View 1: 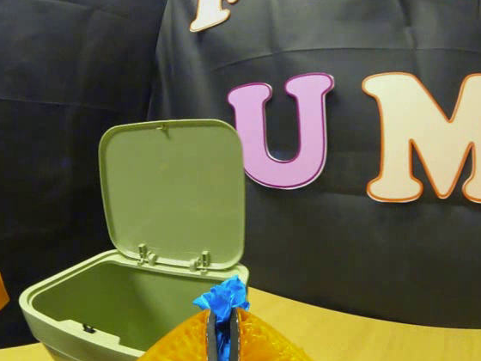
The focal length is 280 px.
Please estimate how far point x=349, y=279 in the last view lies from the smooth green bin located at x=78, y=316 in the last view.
Roughly 56.7 cm in a straight line.
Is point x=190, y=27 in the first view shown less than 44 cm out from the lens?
nope
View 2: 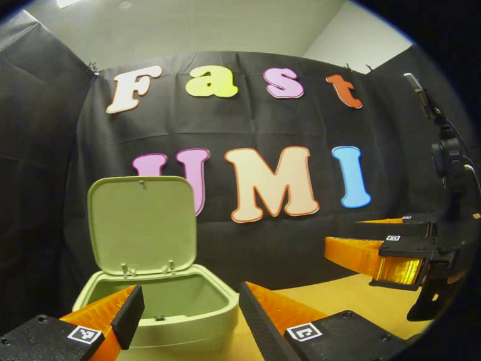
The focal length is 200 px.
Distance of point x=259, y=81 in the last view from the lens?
Maybe 81.1 cm.
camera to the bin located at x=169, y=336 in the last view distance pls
Roughly 13.5 cm.
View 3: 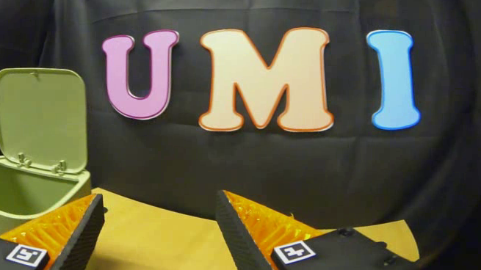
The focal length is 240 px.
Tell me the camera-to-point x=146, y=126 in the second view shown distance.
About 71.6 cm from the camera.
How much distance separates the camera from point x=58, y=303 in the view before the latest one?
It's roughly 36.8 cm from the lens.
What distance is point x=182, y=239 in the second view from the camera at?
Point x=182, y=239 in the second view sits about 33.6 cm away.
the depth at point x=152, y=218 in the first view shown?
It's 33.0 cm away.
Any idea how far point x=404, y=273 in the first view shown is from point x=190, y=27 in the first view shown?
~105.0 cm
